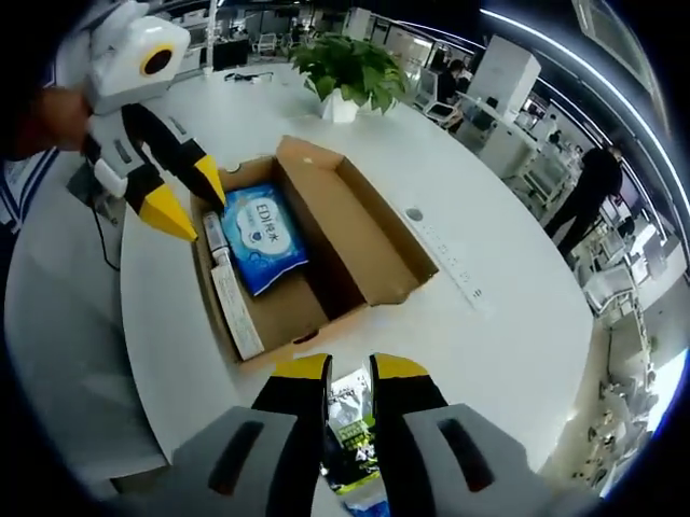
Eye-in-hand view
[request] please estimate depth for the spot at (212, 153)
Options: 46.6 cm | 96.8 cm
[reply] 46.6 cm
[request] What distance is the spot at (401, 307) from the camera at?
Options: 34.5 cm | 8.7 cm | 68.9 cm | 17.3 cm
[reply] 34.5 cm
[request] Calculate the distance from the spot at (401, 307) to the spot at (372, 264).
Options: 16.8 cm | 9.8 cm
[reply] 9.8 cm
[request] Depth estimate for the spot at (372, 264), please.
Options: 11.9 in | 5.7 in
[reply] 11.9 in
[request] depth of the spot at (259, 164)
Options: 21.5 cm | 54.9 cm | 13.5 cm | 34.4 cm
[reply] 34.4 cm
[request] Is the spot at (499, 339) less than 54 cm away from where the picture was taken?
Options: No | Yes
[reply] Yes
